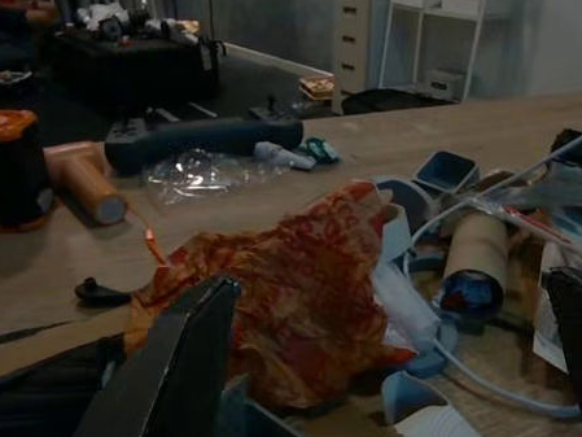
The camera sees the orange patterned cloth @ (x=289, y=288) at a depth of 11.0 inches.
In this image, the depth of the cardboard tube @ (x=475, y=262) is roughly 12.5 inches.
The distance from the camera to pixel (x=488, y=197) is 15.2 inches.
The image puts pixel (x=60, y=283) at a depth of 15.2 inches.
Pixel (x=126, y=160) and pixel (x=23, y=295) differ in depth, and the closer of them is pixel (x=23, y=295).
